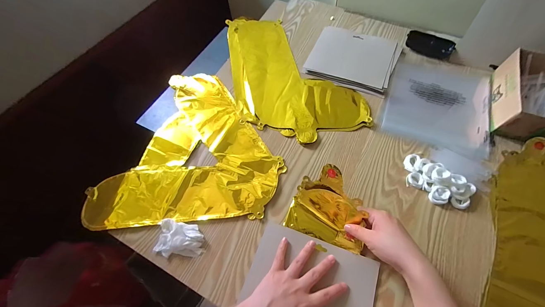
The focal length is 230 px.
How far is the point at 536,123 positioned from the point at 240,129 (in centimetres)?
56.8

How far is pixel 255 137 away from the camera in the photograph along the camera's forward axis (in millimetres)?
501

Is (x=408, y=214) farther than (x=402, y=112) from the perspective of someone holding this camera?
No

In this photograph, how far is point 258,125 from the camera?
51.4 centimetres

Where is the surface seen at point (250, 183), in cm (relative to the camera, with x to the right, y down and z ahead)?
(-4.3, 5.9, 45.1)

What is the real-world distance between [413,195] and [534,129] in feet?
0.860

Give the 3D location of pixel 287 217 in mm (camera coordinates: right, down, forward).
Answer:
(27, 115, 419)

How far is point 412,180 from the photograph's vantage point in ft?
1.438

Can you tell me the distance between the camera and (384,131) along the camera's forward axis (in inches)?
19.67

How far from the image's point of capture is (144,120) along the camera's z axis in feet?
1.863

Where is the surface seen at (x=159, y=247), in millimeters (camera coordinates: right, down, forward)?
(-195, 162, 400)

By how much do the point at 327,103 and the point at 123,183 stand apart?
0.466 m

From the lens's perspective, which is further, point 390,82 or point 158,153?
point 390,82

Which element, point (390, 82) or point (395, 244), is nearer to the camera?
point (395, 244)

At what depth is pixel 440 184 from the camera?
1.388 feet

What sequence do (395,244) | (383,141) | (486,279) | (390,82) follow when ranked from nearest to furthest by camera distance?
1. (395,244)
2. (486,279)
3. (383,141)
4. (390,82)

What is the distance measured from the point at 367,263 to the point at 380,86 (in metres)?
0.388

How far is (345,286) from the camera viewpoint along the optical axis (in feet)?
1.174

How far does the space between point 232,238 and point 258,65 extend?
1.406 ft

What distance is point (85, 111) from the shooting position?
0.773 meters

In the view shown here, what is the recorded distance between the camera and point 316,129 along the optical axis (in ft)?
1.649

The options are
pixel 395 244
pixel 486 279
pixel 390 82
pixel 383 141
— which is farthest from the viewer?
pixel 390 82

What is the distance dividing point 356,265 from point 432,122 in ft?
1.145
